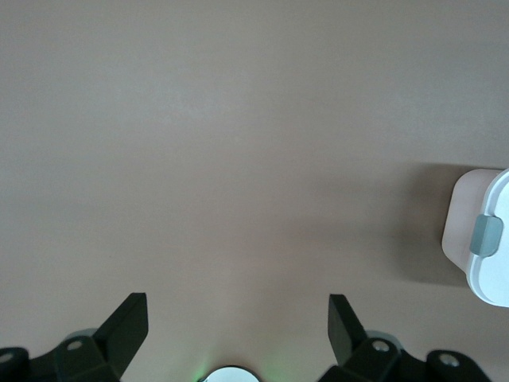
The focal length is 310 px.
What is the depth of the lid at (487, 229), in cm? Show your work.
Real span ≈ 18.8 cm
Edges: (487, 189), (487, 302)
Apparent span = 302 − 189 = 113 px
Distance = focal length × real span / apparent span = 310 × 18.8 / 113 = 51.6 cm
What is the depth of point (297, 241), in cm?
66.0
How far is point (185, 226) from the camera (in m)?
0.66
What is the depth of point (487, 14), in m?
0.56
